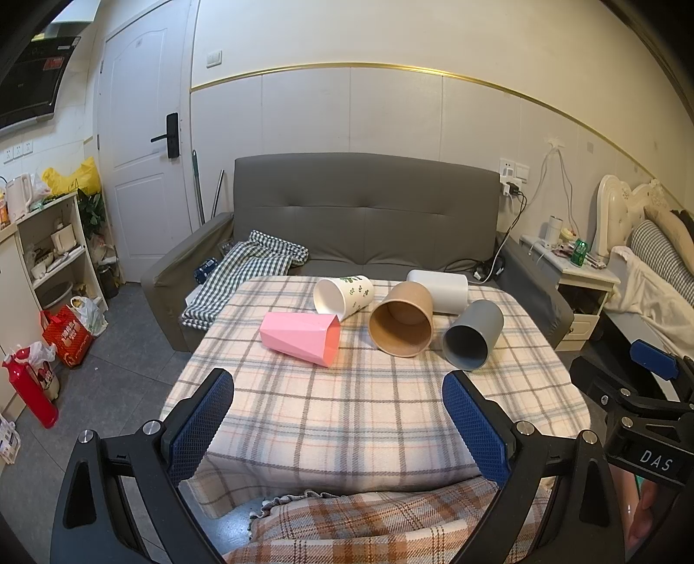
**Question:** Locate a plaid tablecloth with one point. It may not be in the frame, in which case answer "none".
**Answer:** x=369, y=404

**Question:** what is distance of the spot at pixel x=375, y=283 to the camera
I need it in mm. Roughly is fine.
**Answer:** 538

